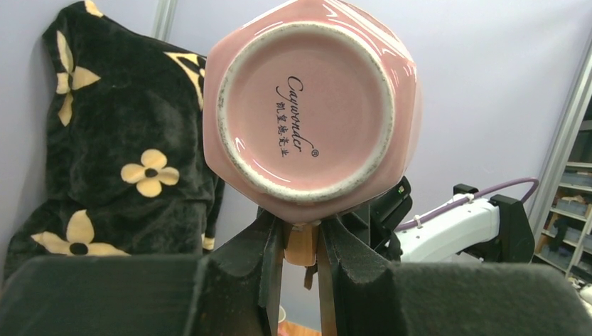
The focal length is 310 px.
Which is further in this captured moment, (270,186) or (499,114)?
(499,114)

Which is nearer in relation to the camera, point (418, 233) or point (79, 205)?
point (418, 233)

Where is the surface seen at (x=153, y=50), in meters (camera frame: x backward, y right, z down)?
(-0.617, -0.284, -0.234)

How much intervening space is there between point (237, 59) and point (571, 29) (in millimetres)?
951

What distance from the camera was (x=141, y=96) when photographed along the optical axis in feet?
1.961

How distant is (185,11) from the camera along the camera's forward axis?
0.817m

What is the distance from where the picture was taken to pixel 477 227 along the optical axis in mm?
401

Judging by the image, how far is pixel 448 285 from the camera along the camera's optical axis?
0.103 ft

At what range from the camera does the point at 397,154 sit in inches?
3.46

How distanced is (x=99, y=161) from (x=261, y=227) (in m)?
0.605

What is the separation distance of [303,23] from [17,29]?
0.675 metres

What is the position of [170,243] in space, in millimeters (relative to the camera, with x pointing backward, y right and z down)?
(-648, -264, 159)

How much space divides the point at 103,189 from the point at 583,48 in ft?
3.595

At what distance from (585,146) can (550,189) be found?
13.439 feet

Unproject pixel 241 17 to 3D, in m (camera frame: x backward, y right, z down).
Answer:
(-0.803, -0.143, -0.393)

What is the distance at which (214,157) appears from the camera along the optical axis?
0.097 metres

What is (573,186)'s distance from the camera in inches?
139.98

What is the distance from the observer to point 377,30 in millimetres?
86

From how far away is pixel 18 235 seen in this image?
57.8 centimetres

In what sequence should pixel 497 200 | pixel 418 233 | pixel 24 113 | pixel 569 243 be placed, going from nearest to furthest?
pixel 418 233
pixel 497 200
pixel 24 113
pixel 569 243

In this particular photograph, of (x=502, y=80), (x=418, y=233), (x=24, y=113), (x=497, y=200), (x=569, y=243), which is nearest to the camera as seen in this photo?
(x=418, y=233)

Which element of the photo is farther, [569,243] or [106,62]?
[569,243]

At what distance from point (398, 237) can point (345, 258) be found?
0.320 metres
